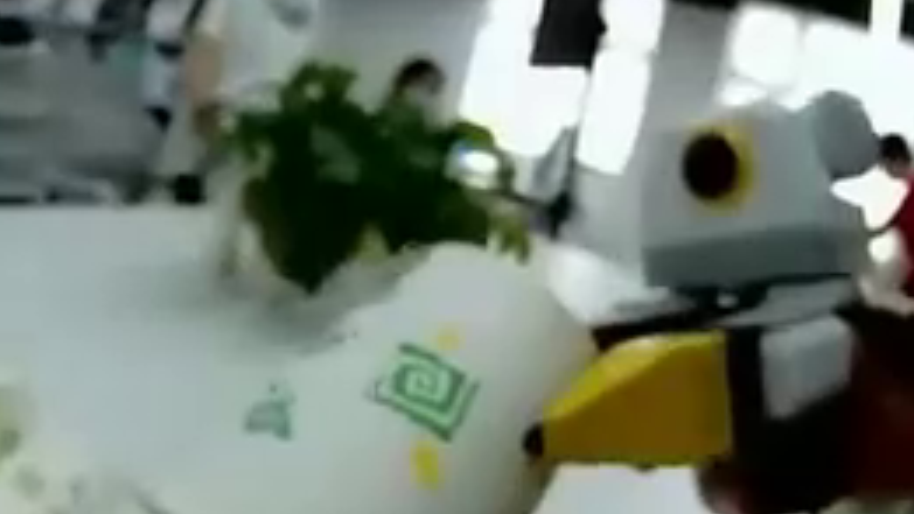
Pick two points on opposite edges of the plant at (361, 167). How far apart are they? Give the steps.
Physical span ≈ 29.4 cm
Opposite edges: (247, 187), (492, 146)
Span in pixels = √((492 - 247)² + (187 - 146)²) = 248 px
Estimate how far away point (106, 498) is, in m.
0.388
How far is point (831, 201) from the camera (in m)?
0.226
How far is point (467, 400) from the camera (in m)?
0.133
